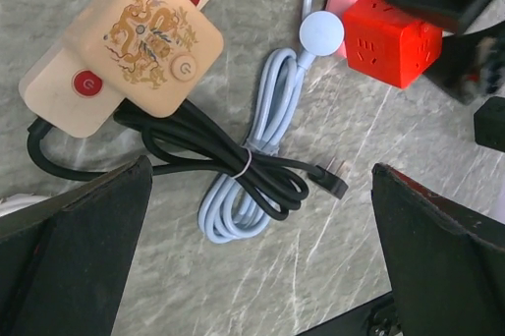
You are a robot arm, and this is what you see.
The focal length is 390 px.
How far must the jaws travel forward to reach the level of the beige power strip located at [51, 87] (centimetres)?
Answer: 7.0 centimetres
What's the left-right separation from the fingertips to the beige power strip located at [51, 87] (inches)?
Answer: Left 4.8 inches
